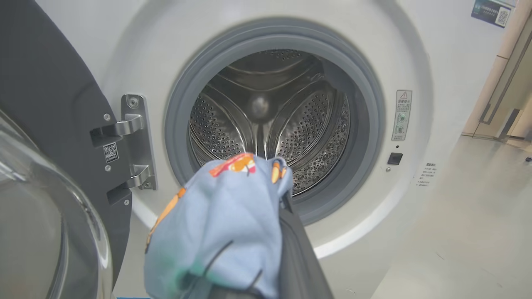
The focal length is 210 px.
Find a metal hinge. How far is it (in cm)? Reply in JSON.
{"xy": [130, 128], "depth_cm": 23.0}
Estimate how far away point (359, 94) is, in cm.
28.3
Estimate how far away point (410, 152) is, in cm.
32.3
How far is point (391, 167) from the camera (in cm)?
33.5
